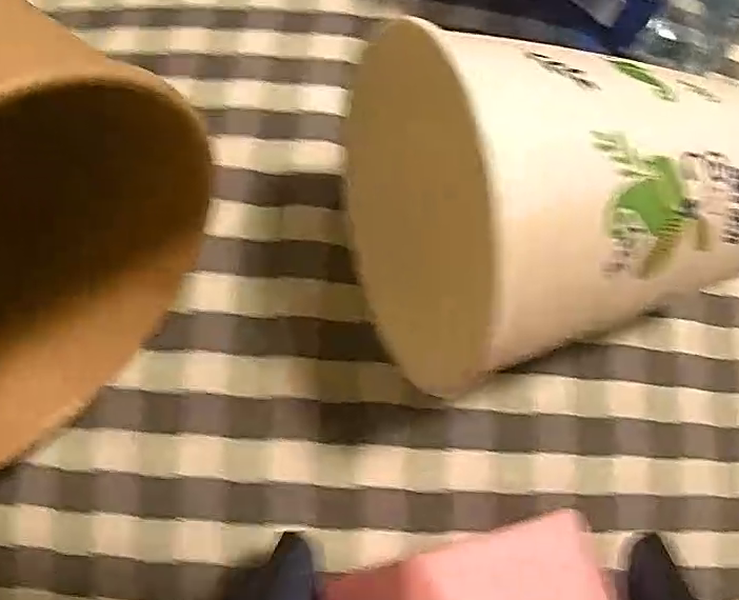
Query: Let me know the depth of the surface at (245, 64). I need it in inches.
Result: Maybe 6.7 inches.
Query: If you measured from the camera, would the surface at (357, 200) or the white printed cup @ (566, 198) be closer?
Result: the white printed cup @ (566, 198)
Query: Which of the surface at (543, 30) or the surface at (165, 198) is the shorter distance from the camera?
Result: The surface at (165, 198), I think.
